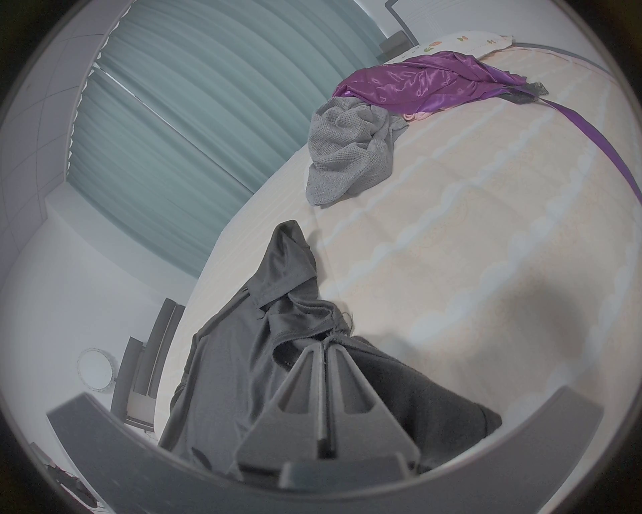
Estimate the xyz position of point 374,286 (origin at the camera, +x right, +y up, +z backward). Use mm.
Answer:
(46, -25, -143)

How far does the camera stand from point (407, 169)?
0.192 meters

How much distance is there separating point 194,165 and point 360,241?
5.689 feet

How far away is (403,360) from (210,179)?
1.785m

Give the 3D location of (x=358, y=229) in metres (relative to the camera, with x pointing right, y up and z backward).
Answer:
(0.044, 0.032, -0.195)

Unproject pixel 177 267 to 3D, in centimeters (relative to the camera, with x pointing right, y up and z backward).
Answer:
(-199.7, -13.6, -199.3)

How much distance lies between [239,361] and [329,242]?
20.2 centimetres

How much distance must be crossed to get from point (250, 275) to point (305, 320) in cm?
22.9

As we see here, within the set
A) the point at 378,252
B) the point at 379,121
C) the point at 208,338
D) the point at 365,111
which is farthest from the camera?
the point at 208,338

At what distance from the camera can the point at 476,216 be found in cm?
10.7

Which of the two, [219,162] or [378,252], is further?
[219,162]

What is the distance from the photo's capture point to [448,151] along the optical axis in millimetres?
158

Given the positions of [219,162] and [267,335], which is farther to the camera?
[219,162]

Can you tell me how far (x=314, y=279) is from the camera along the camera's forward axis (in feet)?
0.583

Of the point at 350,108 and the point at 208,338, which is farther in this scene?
the point at 208,338

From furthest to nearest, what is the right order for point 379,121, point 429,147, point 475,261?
point 379,121
point 429,147
point 475,261

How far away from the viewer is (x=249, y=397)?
0.483ft

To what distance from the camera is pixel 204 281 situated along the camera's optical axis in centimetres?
72.7

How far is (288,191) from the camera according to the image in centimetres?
50.6

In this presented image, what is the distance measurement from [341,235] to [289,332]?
12.7cm

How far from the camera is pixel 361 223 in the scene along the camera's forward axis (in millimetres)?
196

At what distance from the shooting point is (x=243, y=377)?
17.5 centimetres

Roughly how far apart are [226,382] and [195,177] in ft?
5.681
